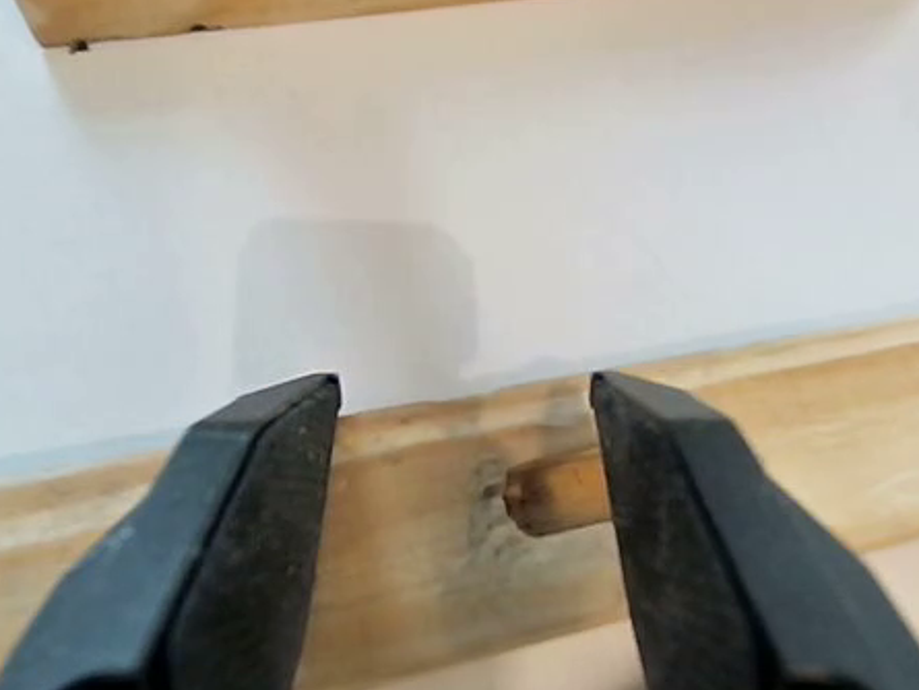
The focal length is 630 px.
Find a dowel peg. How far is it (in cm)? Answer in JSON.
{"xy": [552, 492], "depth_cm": 10.5}
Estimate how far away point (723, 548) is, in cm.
6.0
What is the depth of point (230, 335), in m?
0.123
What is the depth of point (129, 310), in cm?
12.1
